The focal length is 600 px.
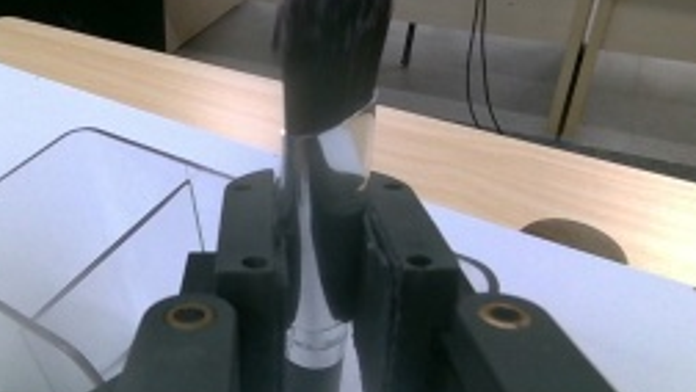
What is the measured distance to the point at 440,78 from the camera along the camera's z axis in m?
1.804

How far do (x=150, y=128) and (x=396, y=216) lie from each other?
0.956 ft

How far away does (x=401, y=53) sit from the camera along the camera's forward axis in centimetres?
192.3

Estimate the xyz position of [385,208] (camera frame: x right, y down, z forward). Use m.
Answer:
(0.005, 0.002, 0.092)

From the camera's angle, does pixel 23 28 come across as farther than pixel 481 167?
Yes

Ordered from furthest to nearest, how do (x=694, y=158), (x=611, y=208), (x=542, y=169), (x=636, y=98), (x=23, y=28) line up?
1. (x=636, y=98)
2. (x=694, y=158)
3. (x=23, y=28)
4. (x=542, y=169)
5. (x=611, y=208)

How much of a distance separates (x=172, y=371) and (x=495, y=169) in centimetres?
31.6

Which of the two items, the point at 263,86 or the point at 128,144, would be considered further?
the point at 263,86

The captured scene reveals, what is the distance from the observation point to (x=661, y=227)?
0.321 m

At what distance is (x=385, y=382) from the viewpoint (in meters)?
0.082

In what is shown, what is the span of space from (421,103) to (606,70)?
0.534 metres

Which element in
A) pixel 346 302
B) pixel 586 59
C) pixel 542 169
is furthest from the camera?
pixel 586 59

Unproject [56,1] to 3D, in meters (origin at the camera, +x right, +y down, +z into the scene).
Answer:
(-0.534, -0.359, 1.028)

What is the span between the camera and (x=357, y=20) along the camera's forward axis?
75 mm

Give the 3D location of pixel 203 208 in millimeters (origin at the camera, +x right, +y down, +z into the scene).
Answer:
(-41, 3, 163)

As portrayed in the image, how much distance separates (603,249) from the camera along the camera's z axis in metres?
0.310

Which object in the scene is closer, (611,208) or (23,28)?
(611,208)

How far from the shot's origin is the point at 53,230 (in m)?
0.170

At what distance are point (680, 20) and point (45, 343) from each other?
4.573 ft

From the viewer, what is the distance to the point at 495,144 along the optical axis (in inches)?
14.80

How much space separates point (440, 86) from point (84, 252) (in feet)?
5.434

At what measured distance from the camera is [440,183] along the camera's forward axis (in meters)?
0.346

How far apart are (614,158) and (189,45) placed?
132.8 cm
